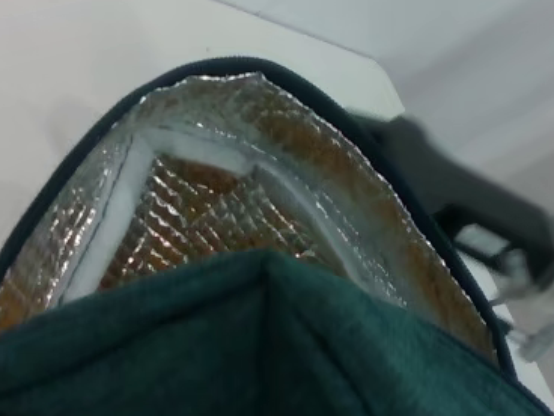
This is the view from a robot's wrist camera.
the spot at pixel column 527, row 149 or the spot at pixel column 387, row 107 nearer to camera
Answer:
The spot at pixel column 387, row 107
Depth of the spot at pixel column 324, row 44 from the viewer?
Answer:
79.5 centimeters
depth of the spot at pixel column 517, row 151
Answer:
144.5 centimeters
